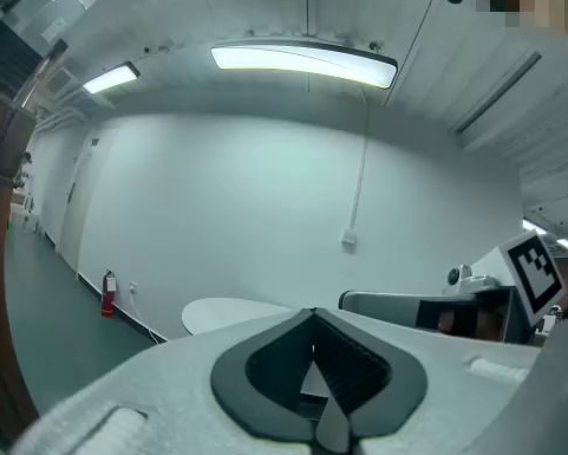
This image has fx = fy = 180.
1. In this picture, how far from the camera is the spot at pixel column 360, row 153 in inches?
47.9
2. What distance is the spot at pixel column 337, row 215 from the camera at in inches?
46.8
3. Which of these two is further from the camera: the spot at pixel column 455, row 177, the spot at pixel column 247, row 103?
spot at pixel column 247, row 103
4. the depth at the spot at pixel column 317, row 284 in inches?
45.5
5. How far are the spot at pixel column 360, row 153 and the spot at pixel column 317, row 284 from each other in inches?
40.6
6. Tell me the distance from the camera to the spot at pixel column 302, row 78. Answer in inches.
50.5
